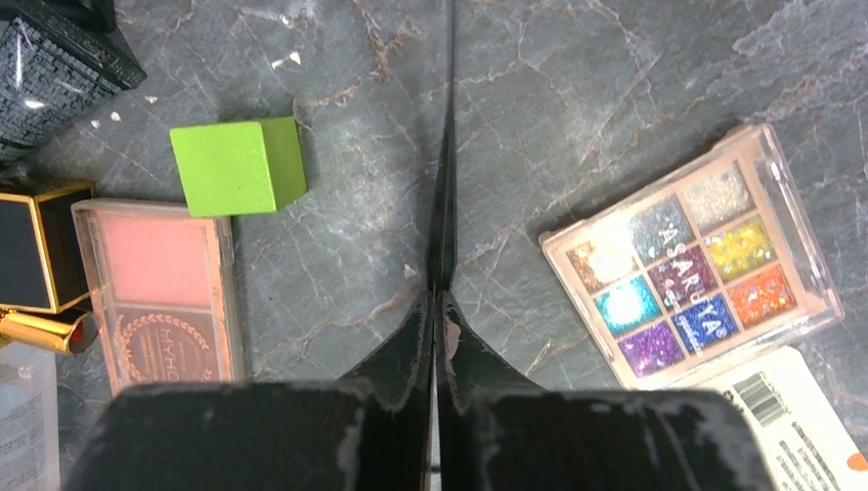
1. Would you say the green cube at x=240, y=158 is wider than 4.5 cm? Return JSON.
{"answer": false}
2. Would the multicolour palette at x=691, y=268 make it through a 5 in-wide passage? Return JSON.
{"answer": true}
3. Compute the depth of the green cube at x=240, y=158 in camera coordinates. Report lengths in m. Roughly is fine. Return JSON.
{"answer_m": 0.11}
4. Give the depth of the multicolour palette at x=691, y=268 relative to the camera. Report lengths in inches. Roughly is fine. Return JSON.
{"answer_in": 6}
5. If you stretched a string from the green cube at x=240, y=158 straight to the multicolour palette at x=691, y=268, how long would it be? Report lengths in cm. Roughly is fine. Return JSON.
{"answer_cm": 14}
